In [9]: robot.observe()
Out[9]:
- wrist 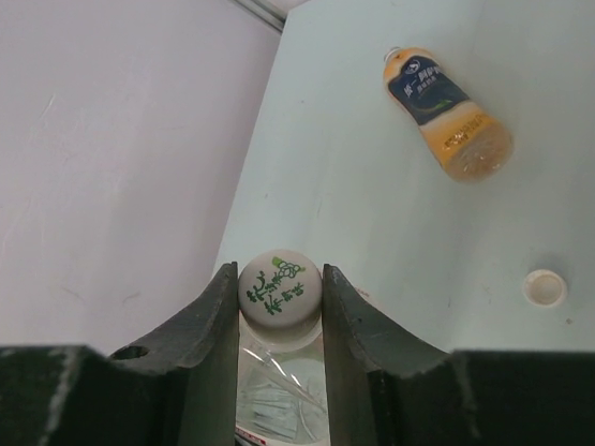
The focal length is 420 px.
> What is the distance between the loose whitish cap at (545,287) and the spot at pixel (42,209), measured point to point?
Around 27.1 inches
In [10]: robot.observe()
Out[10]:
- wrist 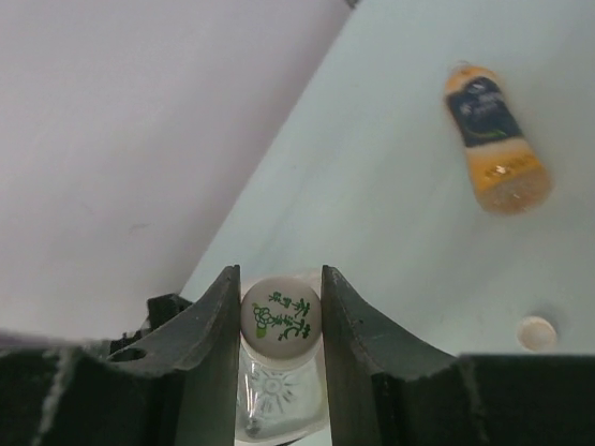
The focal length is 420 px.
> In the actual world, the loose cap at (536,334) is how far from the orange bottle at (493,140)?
Around 7.4 inches
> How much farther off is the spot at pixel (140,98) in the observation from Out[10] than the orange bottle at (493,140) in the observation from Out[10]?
Around 11.1 inches
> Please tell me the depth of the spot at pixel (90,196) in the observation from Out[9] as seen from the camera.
Around 27.3 inches
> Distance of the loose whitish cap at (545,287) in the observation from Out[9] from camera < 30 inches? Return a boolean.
True
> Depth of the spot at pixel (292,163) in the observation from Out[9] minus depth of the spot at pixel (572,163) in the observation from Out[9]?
Around 12.2 inches
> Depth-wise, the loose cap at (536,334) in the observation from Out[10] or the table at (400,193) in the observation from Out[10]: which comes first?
The loose cap
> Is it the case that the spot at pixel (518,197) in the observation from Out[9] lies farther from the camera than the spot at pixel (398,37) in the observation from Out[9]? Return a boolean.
False
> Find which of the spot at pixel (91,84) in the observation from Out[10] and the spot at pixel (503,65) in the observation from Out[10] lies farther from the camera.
The spot at pixel (91,84) in the observation from Out[10]
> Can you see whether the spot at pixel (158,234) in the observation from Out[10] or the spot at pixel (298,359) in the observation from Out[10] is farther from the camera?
The spot at pixel (158,234) in the observation from Out[10]
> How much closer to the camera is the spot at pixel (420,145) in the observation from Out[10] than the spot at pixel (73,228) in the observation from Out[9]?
5.0 inches
